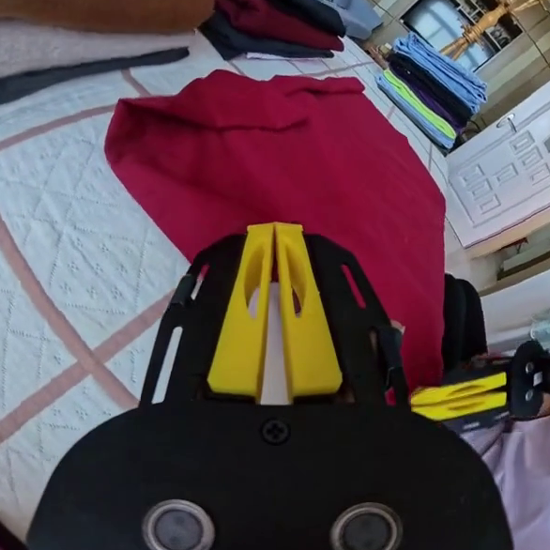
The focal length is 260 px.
* **true distance the spot at pixel (221, 95) to the spot at pixel (451, 202) (centimetres):** 276
* **distance between the spot at pixel (359, 189) and the spot at pixel (247, 73) (centimetres):** 27
* **farther from lens, the spot at pixel (451, 202) or the spot at pixel (435, 288):** spot at pixel (451, 202)
* **camera-to-spot at pixel (481, 216) distance (centimetres):** 213
* **range to the spot at pixel (221, 95) (centimetres):** 27
* **distance the spot at pixel (446, 142) to the spot at pixel (435, 288) (centimetres):** 73
* **nearer of the spot at pixel (359, 189) and the spot at pixel (446, 142):** spot at pixel (359, 189)
